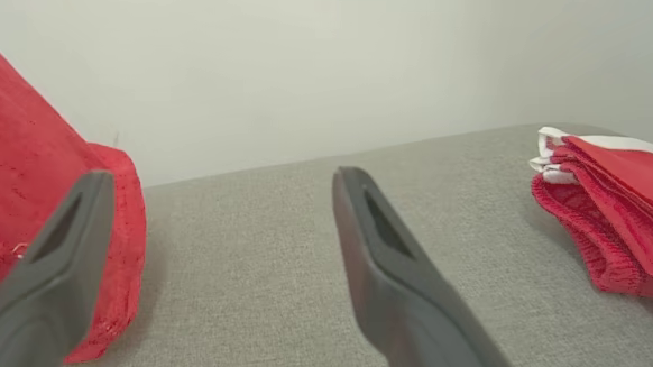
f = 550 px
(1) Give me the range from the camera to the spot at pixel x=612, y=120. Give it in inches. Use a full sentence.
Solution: The camera is separated from the spot at pixel x=612, y=120 by 28.3 in.
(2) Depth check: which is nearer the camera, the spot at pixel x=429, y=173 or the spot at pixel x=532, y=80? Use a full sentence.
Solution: Between the spot at pixel x=429, y=173 and the spot at pixel x=532, y=80, the one that comes first in depth is the spot at pixel x=429, y=173.
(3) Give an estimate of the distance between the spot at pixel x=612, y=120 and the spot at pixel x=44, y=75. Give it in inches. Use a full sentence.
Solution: The Euclidean distance from the spot at pixel x=612, y=120 to the spot at pixel x=44, y=75 measures 27.0 in.
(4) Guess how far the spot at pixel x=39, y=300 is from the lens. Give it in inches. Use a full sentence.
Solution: Measured from the camera, the spot at pixel x=39, y=300 is 3.0 in away.
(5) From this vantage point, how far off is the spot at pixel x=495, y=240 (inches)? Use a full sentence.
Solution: The distance between the lens and the spot at pixel x=495, y=240 is 14.2 in.
